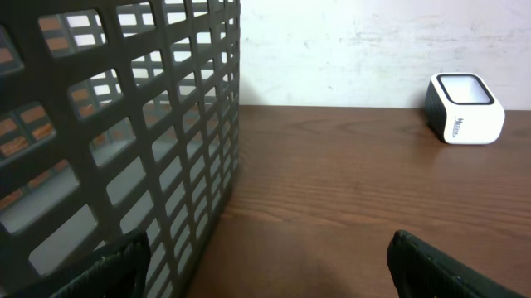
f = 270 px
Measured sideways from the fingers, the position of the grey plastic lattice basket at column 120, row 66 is 6.1 centimeters left.
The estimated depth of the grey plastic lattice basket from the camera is 11.4 centimeters.
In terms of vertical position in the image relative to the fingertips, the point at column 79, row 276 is further down.
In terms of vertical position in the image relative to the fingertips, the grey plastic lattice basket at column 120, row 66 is further up.
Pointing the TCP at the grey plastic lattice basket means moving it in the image up.
